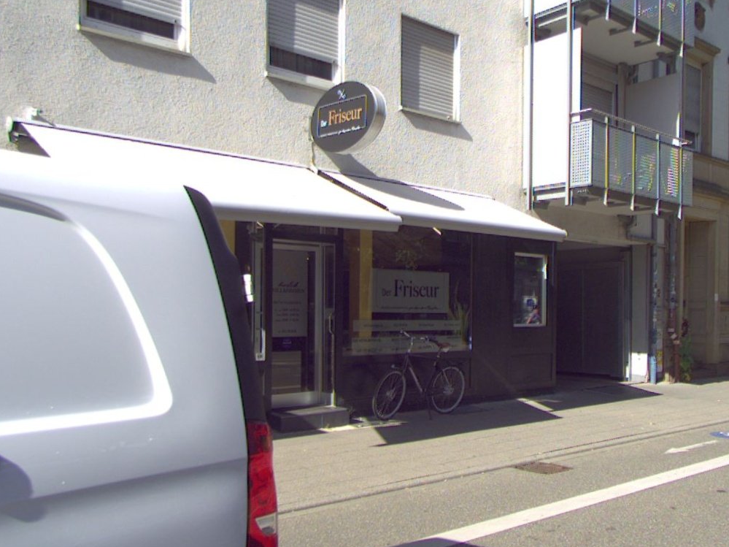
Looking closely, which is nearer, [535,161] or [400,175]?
[400,175]

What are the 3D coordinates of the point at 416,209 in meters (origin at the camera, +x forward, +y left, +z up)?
(8.41, -0.62, 0.71)

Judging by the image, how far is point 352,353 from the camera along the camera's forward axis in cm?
999

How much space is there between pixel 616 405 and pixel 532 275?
2.55 meters

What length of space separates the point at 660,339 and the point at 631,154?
461 centimetres

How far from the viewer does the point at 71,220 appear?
1550 millimetres

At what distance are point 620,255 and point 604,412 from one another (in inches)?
226

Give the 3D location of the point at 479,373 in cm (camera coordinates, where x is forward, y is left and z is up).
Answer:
(1124, -182, -150)

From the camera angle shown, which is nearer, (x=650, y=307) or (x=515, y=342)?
(x=515, y=342)

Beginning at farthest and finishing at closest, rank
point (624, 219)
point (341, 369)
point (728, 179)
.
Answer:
point (728, 179) > point (624, 219) > point (341, 369)

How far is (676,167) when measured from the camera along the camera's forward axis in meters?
12.7

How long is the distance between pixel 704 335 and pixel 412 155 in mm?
9984

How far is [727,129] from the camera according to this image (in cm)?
1702

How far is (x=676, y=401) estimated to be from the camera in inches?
472

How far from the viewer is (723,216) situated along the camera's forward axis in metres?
16.6

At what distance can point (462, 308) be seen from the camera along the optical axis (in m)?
11.3

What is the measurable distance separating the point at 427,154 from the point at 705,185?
8.22 metres

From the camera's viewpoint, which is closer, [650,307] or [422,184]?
[422,184]

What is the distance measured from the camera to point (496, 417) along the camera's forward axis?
32.9 feet

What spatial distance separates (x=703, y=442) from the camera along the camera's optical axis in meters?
8.73

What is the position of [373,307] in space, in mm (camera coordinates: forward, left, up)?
(10099, -160, -456)

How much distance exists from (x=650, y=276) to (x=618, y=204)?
2.53 metres

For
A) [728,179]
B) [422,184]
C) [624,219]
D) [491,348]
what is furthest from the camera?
[728,179]
